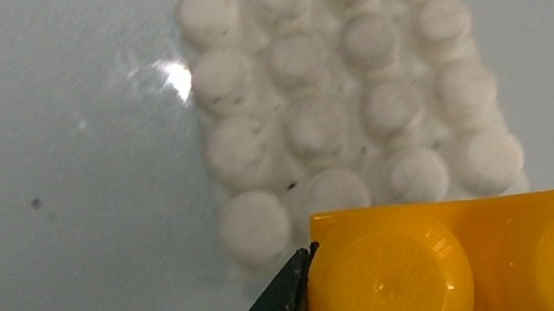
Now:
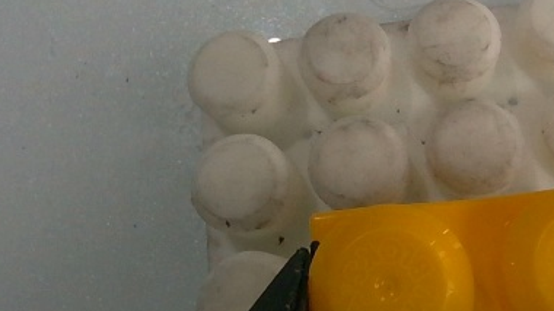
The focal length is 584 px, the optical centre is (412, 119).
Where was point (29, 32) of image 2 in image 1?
[39, 6]
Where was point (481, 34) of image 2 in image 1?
out of view
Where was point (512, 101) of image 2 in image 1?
[392, 13]
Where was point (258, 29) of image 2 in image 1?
out of view
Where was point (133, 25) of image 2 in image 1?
out of view
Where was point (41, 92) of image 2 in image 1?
[54, 47]
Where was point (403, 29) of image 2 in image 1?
out of view
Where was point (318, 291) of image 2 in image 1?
on the gripper
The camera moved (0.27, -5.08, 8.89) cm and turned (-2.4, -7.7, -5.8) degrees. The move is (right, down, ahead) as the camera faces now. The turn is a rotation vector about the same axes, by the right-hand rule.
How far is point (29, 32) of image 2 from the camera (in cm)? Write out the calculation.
In image 1: (39, 6)
Lens distortion: small
Corrected for the turn = (39, 6) rotated by (2.4, 7.7, 5.8) degrees = (152, -42)
Parallax in x = 152 - 29 = 123 px
Pixels from centre = 152 - 412 = -260 px
Depth = (focal length · move right - pixels from centre · move ahead) / parallax = (584 · 0.27 - (-260) · 8.89) / 123 = (157.68 - (-2311.4)) / 123 = 2469.08 / 123 = 20.1 cm
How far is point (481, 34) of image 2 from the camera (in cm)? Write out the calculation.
In image 1: out of view, so can't triangulate
Estimated depth ≈ 16.4 cm
